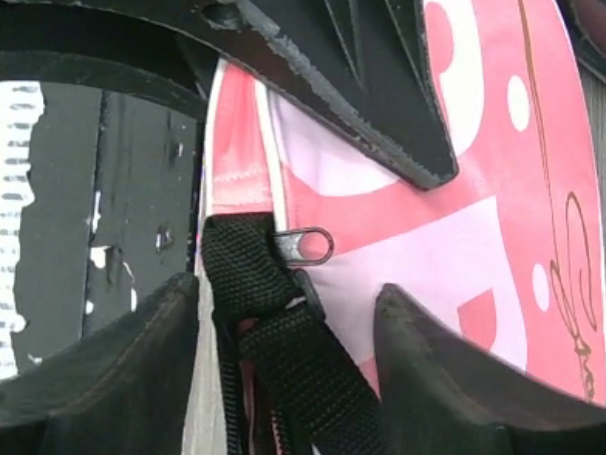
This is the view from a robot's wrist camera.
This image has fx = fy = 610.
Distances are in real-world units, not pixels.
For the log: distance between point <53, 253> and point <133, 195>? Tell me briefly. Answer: I get 5.9 cm.
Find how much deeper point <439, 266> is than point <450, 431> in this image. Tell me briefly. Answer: Depth difference is 10.5 cm.
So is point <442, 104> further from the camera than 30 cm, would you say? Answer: No.
